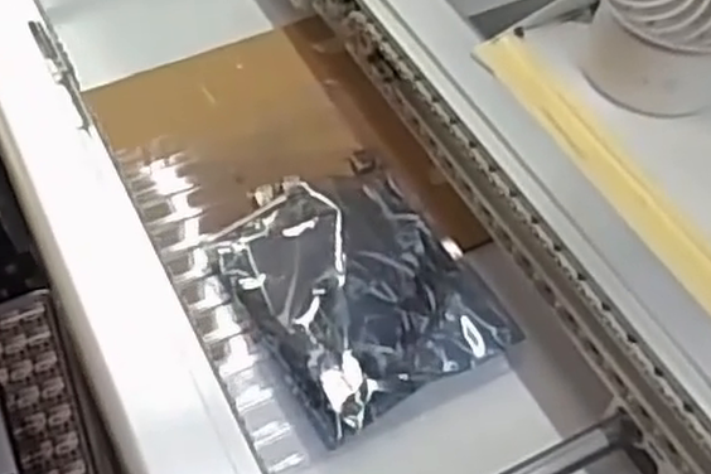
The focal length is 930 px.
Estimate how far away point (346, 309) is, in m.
0.535
